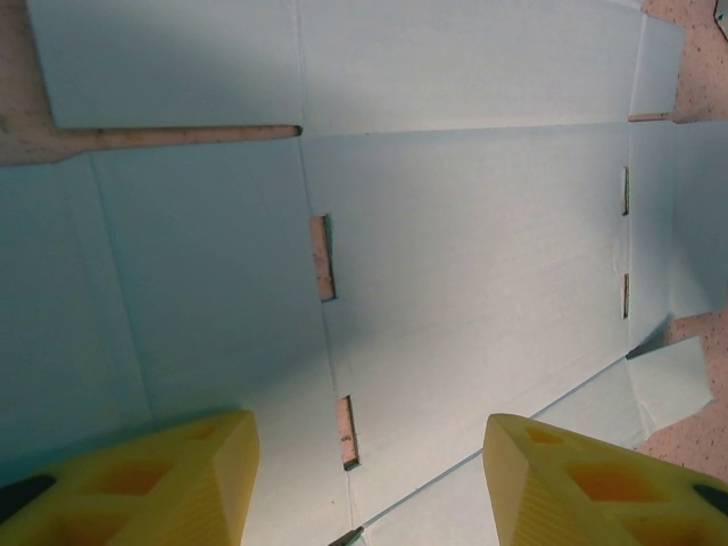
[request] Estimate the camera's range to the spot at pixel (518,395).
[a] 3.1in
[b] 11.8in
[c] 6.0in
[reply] c
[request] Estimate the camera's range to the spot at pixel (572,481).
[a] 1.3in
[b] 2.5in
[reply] b
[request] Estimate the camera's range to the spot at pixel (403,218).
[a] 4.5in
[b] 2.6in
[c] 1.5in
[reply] a
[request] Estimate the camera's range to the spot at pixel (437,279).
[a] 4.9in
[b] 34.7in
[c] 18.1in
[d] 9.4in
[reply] a
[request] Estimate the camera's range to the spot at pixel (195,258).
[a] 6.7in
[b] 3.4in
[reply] b
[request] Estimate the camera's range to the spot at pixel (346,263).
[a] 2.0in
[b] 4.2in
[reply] b
